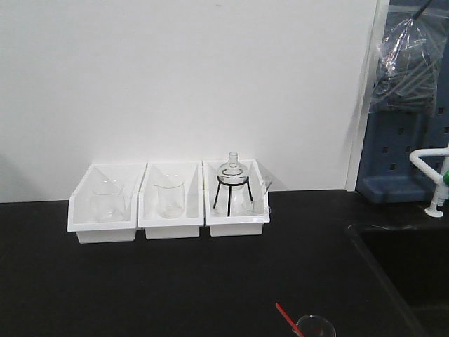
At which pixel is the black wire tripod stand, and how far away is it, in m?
(230, 185), 0.871 m
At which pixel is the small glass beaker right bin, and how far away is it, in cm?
(260, 202), 84.0 cm
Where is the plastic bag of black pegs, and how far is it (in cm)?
(412, 43), 86.7 cm
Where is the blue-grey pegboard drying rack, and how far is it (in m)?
(387, 174), 1.042 m
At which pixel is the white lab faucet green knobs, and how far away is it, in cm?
(431, 173), 77.1 cm
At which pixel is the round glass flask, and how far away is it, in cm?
(233, 176), 87.5 cm
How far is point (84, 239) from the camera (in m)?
0.835
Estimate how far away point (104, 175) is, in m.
0.987
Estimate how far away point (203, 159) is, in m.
1.001
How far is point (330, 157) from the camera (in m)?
1.033
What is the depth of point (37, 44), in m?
0.846
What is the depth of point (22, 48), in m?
0.839
